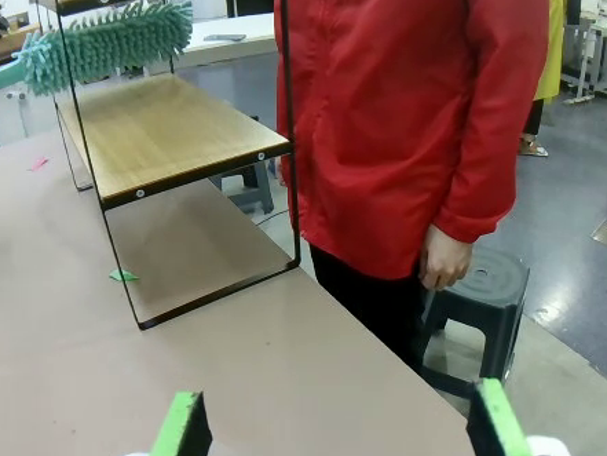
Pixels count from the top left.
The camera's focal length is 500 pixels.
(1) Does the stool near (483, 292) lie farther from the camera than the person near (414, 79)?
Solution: yes
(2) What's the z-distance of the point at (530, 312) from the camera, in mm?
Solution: 1686 millimeters
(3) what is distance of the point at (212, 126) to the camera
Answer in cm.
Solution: 56.8 centimeters
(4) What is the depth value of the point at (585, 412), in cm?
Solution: 128.1 centimeters
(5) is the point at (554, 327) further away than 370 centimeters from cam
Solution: no
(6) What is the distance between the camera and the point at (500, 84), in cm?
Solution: 53.0 centimeters
